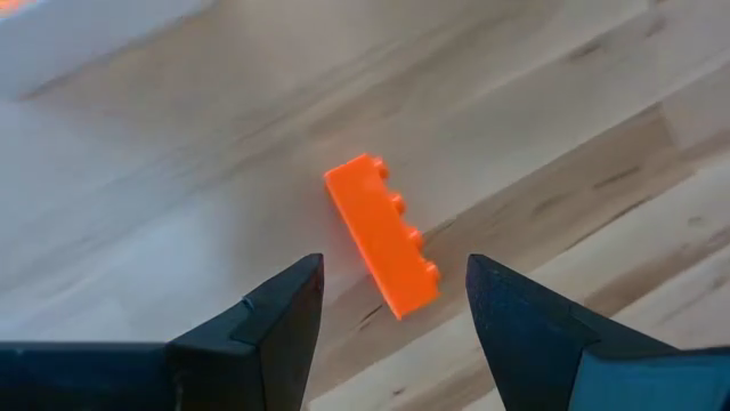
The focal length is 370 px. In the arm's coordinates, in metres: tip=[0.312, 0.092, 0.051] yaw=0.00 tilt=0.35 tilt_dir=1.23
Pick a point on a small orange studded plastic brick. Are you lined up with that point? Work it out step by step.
Small orange studded plastic brick: pixel (382, 233)
Going straight down, the gripper lands at: (382, 256)
Gap right in the picture: about 0.000 m
Gap up in the picture: about 0.009 m
Picture right, in the arm's axes = (cos(yaw), sin(yaw)) = (cos(0.00), sin(0.00)) = (1.000, 0.000)
Picture up, in the arm's axes = (-sin(yaw), cos(yaw)) = (0.000, 1.000)
Move = gap right * picture right + gap up * picture up = 0.000 * (1.000, 0.000) + 0.009 * (0.000, 1.000) = (0.000, 0.009) m
New position = tip + move = (0.312, 0.092) + (0.000, 0.009) = (0.312, 0.101) m
Distance to move = sqrt(0.000^2 + 0.009^2) = 0.009 m
Lined up (within 0.02 m)? 0.009 < 0.02, so yes
